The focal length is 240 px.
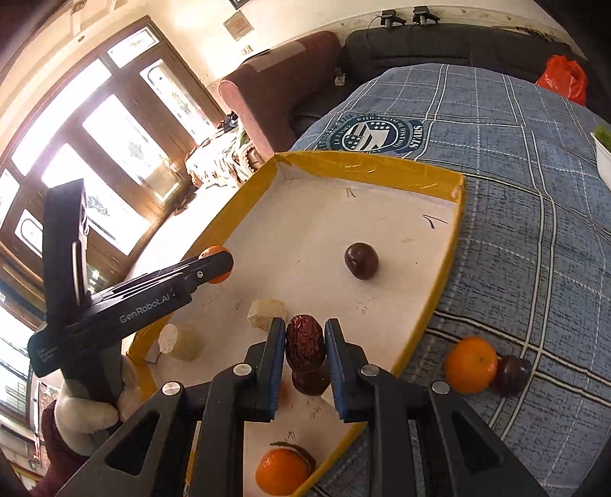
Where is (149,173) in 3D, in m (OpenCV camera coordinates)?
(-1.894, -1.130, 2.320)

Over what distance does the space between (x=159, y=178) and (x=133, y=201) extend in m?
0.443

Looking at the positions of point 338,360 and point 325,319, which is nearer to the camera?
point 338,360

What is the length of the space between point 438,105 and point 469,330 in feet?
1.193

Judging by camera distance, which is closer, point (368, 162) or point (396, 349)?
point (396, 349)

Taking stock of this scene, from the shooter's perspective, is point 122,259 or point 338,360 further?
point 122,259

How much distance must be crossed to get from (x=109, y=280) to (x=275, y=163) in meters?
3.163

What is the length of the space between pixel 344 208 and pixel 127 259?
10.330 feet

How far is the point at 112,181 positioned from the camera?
195.4 cm

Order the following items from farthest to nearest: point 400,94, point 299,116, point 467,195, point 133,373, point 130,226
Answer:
point 130,226
point 299,116
point 400,94
point 467,195
point 133,373

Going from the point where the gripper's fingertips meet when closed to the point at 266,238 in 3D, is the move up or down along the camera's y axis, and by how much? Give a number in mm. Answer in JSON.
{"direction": "up", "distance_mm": 64}

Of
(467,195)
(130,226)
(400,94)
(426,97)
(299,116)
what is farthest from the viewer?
(130,226)

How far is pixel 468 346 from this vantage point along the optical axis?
4.19 inches

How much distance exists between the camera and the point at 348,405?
0.066m

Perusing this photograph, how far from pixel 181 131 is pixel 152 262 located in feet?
5.564

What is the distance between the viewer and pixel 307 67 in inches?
41.82

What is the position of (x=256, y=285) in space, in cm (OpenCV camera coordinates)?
(-4.5, 2.1, 22.6)

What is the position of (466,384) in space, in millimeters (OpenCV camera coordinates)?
(92, 68, 94)

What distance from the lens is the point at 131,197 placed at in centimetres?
222.1

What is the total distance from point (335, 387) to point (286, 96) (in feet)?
4.707

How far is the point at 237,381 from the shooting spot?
0.233 ft

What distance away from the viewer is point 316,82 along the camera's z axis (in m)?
1.148

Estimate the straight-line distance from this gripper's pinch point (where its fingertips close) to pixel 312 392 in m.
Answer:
0.048

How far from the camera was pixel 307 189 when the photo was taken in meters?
0.269

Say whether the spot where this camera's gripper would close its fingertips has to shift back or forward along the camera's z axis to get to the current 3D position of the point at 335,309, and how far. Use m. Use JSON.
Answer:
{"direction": "forward", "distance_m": 0.051}

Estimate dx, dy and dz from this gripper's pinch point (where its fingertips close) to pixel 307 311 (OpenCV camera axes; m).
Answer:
(0.003, 0.002, 0.060)

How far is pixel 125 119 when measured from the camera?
1.767 m
